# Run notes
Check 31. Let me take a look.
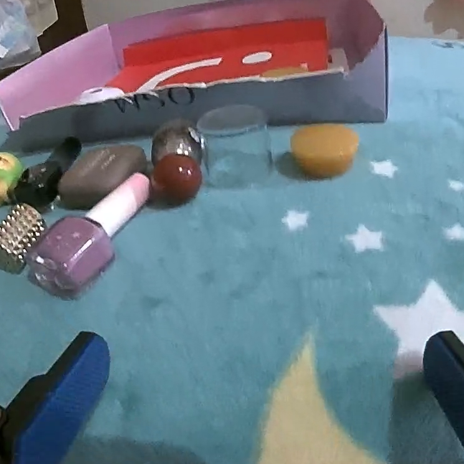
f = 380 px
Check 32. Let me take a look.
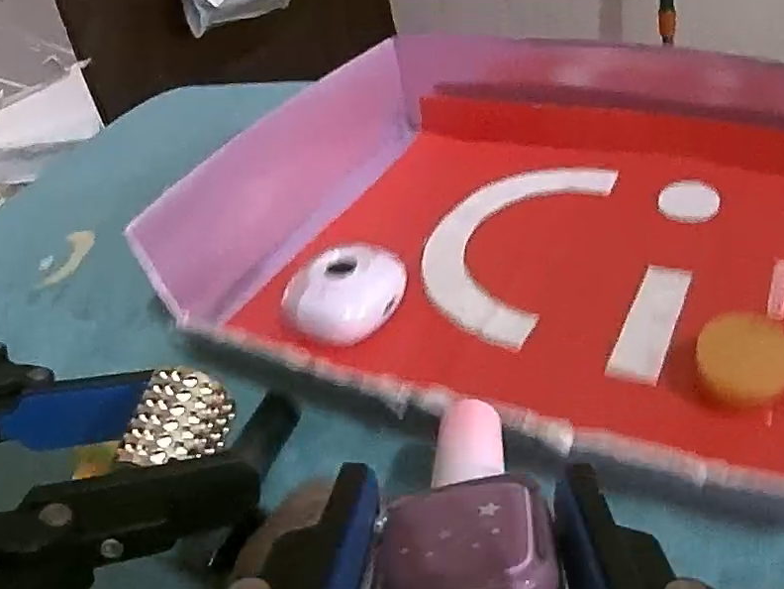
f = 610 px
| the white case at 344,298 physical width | 5.2 centimeters |
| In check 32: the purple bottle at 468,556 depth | 10.0 centimeters |
